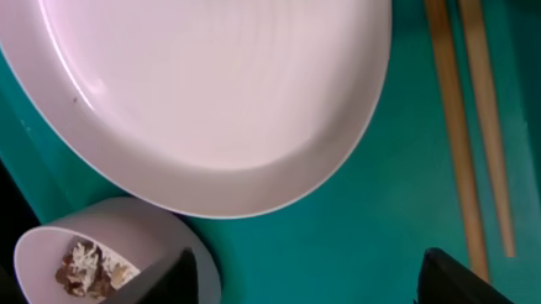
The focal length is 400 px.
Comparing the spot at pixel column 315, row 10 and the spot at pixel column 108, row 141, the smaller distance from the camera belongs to the spot at pixel column 315, row 10.
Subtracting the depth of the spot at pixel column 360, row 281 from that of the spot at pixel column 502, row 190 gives -5.3 cm.
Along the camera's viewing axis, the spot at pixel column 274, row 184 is 18.3 cm out.
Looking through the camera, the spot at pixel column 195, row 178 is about 20.5 cm away.
